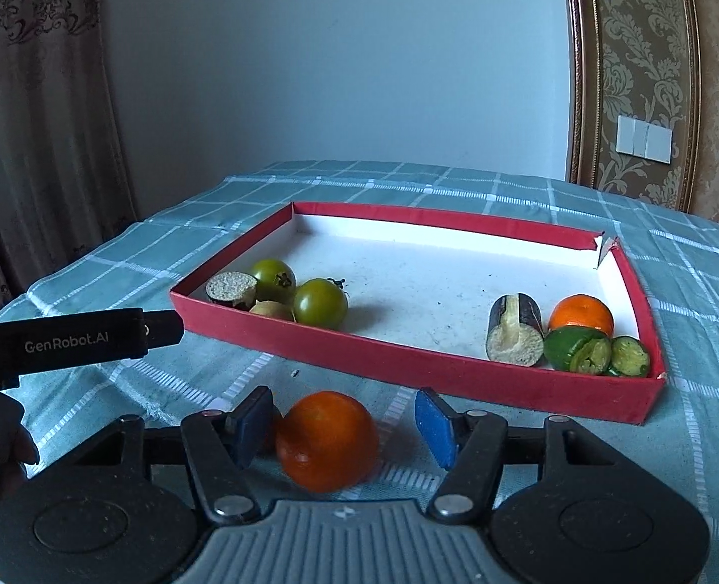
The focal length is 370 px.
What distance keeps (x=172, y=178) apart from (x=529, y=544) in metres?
1.144

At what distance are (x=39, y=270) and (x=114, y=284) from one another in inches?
22.53

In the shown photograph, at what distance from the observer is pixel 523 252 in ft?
1.040

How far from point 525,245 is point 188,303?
0.281 m

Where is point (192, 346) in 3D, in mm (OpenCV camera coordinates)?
(-115, 37, 240)

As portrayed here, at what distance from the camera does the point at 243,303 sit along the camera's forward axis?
0.233 metres

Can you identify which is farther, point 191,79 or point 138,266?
point 191,79

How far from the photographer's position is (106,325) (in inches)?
4.52

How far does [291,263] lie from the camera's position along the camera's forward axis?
33.0 cm

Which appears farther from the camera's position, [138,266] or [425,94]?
[425,94]

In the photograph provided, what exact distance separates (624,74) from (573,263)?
0.684 m

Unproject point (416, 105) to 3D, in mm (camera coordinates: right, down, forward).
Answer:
(136, -432, 788)

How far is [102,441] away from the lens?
0.067m

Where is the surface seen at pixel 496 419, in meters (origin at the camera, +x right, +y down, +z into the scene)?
(0.036, 0.033, 0.089)

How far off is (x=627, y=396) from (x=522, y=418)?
2.30 inches

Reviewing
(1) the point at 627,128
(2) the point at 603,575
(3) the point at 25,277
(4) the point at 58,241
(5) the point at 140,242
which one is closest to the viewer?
(2) the point at 603,575

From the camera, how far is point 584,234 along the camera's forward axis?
11.55 inches

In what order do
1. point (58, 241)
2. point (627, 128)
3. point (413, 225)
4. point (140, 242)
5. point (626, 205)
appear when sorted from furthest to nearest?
point (58, 241) → point (627, 128) → point (626, 205) → point (140, 242) → point (413, 225)

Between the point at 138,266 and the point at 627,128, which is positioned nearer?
the point at 138,266

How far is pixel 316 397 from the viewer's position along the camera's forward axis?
14.7 cm

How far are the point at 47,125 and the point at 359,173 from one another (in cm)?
83.6

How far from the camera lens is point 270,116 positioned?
853 millimetres

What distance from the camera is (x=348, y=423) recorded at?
13.9cm
